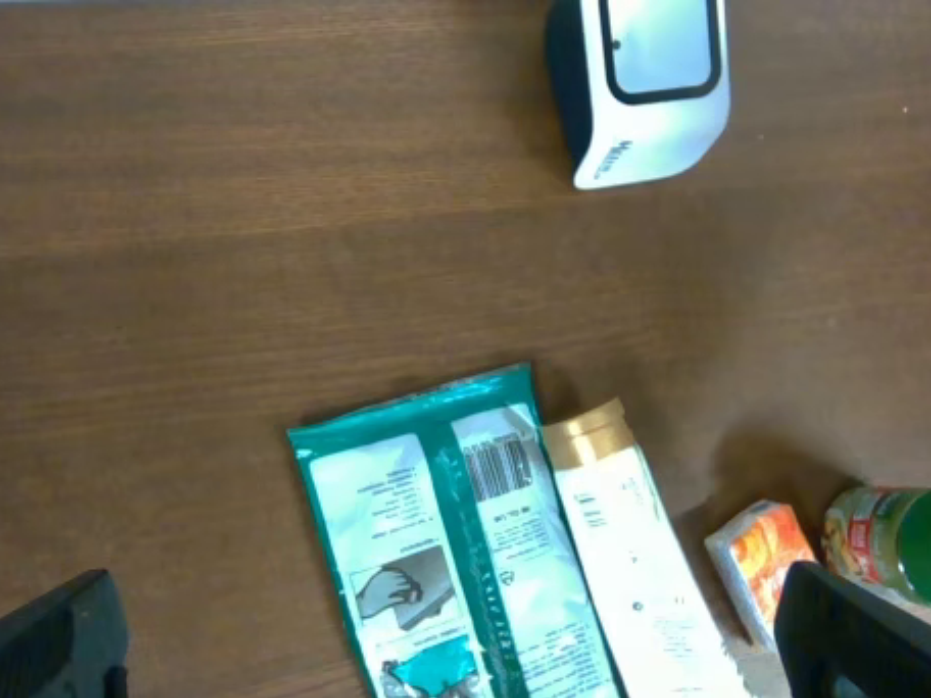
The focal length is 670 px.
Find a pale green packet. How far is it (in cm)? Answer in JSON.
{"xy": [433, 496], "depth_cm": 36.3}
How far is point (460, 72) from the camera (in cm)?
42.5
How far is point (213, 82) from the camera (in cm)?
39.1
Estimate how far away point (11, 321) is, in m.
0.348
